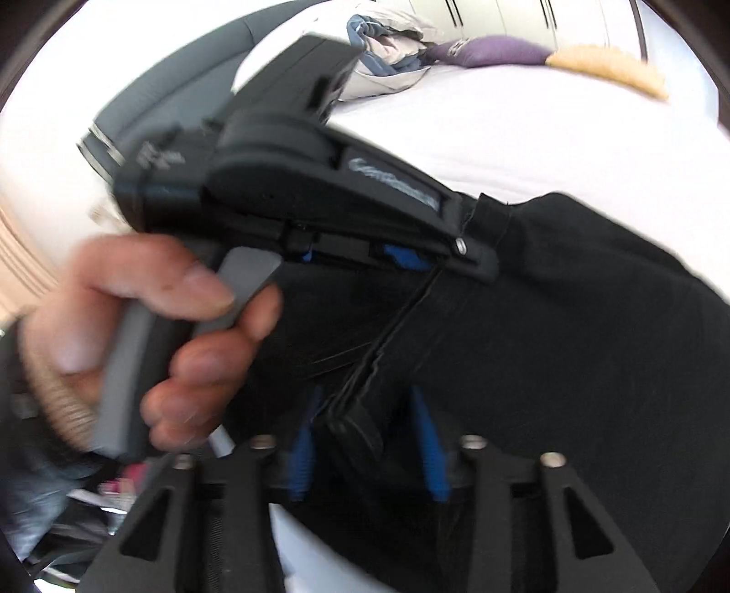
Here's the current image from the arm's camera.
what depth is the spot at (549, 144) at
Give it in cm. 23.5 centimeters
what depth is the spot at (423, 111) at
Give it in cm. 39.3 centimeters
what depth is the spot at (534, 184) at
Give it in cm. 21.0 centimeters
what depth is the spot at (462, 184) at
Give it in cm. 24.4 centimeters
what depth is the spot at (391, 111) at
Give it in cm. 43.8 centimeters
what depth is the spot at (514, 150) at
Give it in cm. 24.8 centimeters
